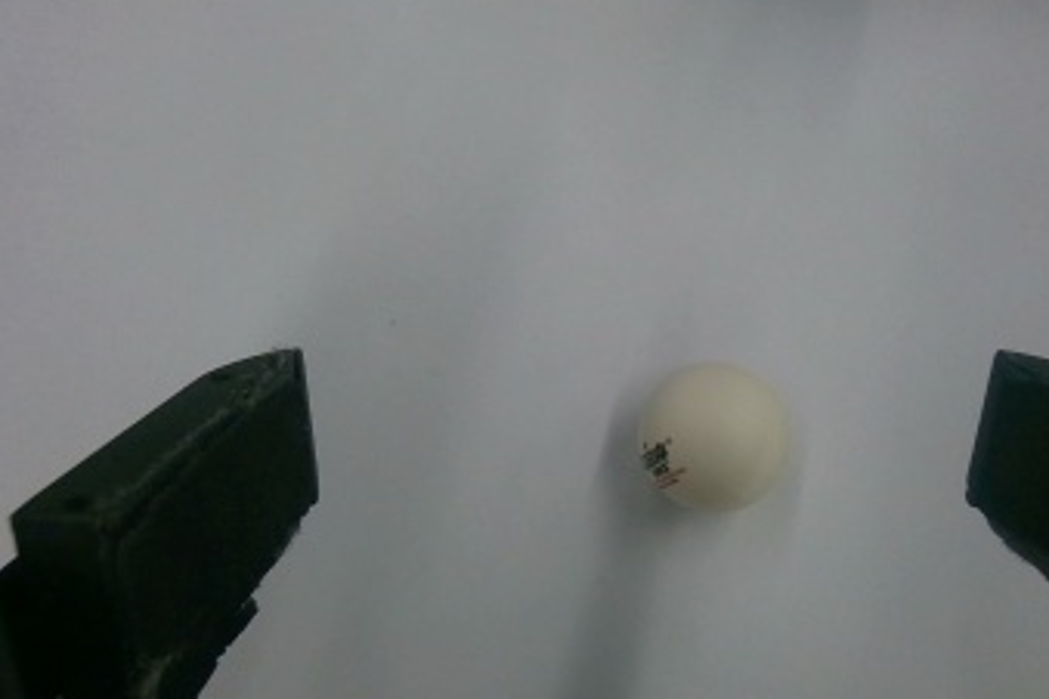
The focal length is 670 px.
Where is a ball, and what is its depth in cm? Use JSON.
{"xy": [713, 434], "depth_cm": 16.9}
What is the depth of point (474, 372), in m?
0.220
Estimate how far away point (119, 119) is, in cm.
27.2
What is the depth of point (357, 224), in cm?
24.5
